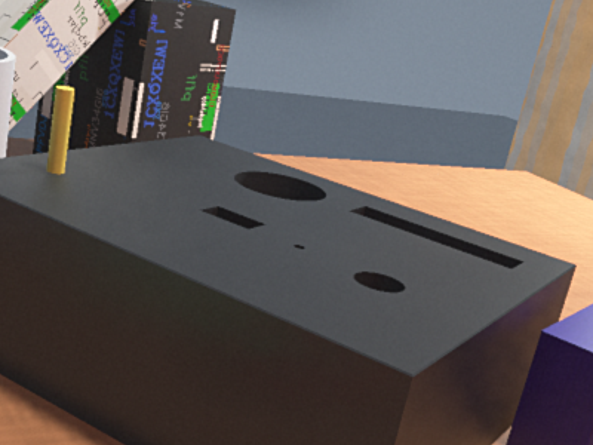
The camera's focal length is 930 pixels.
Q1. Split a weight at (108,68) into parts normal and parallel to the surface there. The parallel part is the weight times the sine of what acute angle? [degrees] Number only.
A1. 90

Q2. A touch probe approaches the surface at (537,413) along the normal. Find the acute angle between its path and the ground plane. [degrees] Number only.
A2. 0

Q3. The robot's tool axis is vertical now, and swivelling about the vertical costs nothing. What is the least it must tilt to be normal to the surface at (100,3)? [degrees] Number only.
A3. 90

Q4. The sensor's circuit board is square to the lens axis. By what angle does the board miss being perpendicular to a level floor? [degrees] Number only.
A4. 16

